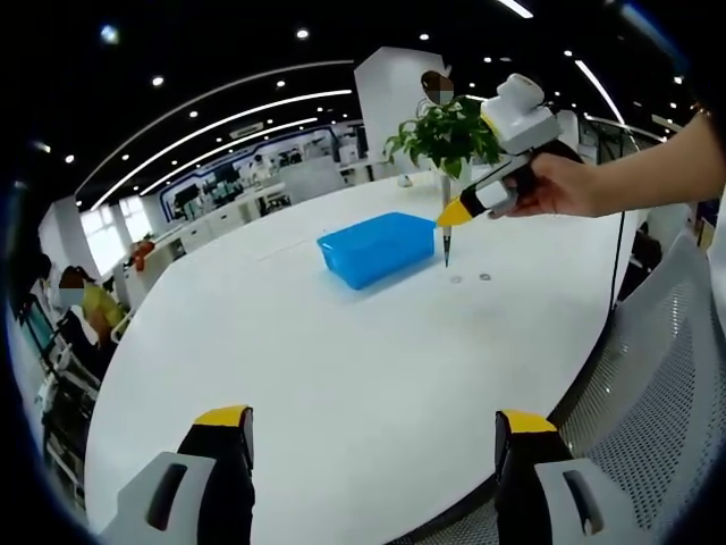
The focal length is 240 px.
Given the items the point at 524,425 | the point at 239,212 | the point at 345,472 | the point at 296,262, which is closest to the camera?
the point at 524,425

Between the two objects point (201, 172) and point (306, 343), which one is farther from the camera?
point (201, 172)

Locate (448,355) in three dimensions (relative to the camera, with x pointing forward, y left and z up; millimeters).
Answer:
(220, -70, -60)

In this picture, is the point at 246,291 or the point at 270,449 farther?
the point at 246,291

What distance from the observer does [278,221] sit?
0.81 m

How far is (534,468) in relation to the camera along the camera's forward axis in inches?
1.98

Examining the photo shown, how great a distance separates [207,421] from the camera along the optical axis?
73 millimetres

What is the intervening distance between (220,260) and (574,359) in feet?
2.69

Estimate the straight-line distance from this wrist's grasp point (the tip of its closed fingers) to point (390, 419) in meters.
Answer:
0.08

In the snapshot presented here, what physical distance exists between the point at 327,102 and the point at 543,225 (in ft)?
17.30

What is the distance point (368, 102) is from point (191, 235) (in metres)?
3.07

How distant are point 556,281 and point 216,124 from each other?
522.1 cm

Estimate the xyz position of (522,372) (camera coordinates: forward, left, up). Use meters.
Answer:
(0.183, -0.135, -0.073)

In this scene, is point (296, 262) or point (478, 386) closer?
point (478, 386)

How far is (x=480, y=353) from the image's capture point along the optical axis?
0.21 m

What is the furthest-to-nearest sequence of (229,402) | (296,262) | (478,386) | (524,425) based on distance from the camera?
(296,262) > (229,402) > (478,386) > (524,425)

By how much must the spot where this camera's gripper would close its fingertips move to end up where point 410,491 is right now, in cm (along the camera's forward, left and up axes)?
(0.9, -2.0, -8.0)

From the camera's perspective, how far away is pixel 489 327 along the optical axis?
0.24m

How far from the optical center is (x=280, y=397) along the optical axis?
0.685 ft

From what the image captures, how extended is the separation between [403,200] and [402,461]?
720 millimetres

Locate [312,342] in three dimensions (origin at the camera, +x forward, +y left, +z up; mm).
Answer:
(269, 75, -56)

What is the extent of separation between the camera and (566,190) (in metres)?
0.17

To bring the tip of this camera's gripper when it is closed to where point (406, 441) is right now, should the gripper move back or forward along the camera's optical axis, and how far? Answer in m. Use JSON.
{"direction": "forward", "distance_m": 0.044}

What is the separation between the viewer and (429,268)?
1.171 feet

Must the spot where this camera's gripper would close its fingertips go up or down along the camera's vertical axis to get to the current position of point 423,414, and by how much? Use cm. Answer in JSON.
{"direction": "down", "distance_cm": 4.0}

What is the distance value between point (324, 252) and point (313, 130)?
518.2 cm

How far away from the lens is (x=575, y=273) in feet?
0.92
